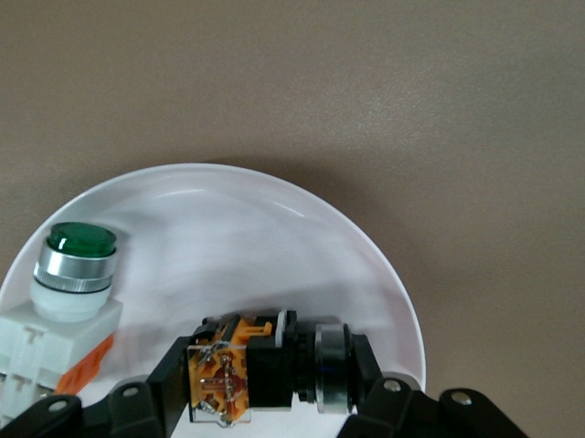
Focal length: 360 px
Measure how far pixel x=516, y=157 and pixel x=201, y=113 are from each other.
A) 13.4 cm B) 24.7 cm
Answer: A)
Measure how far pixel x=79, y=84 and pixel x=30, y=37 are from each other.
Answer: 2.6 cm
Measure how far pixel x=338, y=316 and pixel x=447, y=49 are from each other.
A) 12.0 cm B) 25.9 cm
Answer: A)
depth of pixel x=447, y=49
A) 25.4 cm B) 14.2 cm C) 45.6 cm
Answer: B)
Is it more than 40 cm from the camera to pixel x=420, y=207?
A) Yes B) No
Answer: B)
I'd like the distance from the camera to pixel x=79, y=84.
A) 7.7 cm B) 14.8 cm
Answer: B)
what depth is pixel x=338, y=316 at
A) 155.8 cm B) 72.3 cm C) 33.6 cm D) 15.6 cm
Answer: D)
